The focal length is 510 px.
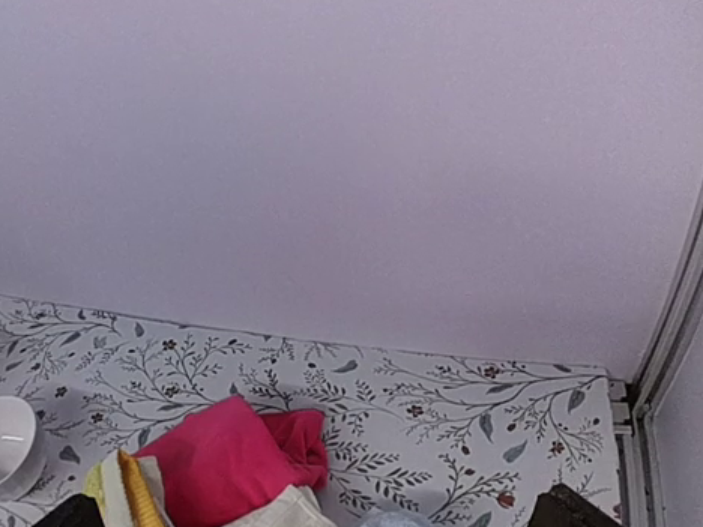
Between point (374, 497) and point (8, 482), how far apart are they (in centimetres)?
33.1

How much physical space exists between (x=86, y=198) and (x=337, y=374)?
341mm

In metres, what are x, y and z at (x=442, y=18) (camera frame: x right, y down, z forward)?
(0.068, -0.177, 0.340)

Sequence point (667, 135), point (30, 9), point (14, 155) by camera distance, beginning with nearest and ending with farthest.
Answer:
point (667, 135), point (30, 9), point (14, 155)

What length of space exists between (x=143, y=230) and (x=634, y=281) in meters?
0.505

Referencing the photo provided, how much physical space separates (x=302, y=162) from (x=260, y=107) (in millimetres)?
61

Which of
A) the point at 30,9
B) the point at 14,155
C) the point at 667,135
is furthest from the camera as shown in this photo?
the point at 14,155

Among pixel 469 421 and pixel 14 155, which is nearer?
pixel 469 421

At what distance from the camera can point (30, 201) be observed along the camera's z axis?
0.546 metres

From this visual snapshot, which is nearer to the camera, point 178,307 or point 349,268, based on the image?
point 349,268

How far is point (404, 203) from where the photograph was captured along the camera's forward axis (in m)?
0.440

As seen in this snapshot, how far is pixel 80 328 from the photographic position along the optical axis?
611 mm

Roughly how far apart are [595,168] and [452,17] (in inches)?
6.48

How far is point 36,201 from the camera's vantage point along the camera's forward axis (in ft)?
1.787

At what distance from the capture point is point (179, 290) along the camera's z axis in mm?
573

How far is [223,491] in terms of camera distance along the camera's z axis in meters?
0.375

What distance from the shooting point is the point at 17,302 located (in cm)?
66.6

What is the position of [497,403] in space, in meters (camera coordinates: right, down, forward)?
(0.144, 0.136, 0.476)

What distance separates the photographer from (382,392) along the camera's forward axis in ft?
1.643

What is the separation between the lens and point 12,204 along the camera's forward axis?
1.826 ft

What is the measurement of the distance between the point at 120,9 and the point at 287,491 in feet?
1.403

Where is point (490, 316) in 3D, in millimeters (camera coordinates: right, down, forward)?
(137, 51, 491)

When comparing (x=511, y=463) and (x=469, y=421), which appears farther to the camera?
(x=469, y=421)
